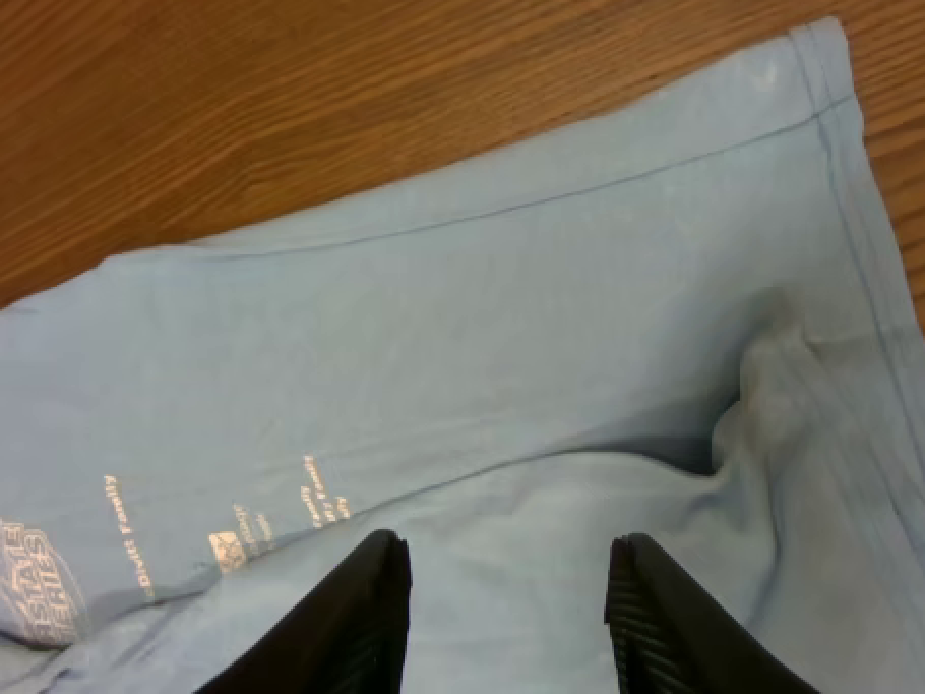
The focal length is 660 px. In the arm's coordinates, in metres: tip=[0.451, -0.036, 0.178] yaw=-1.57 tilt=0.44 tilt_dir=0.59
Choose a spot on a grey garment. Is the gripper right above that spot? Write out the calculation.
Grey garment: at (568, 347)
Going straight down, the gripper lands at: (622, 381)
Offset right in the image: about -0.023 m
Offset up in the image: about 0.014 m
Image right, in the arm's axes = (cos(yaw), sin(yaw)) = (cos(-1.57), sin(-1.57)) = (0.001, -1.000)
Image up, in the arm's axes = (-sin(yaw), cos(yaw)) = (1.000, 0.001)
Move = offset right * image right + offset up * image up = -0.023 * (0.001, -1.000) + 0.014 * (1.000, 0.001) = (0.014, 0.023) m
Target = tip + move = (0.451, -0.036) + (0.014, 0.023) = (0.465, -0.013) m
Distance to move = sqrt(0.014^2 + 0.023^2) = 0.027 m
Lined up (within 0.02 m)? 0.027 >= 0.02, so no
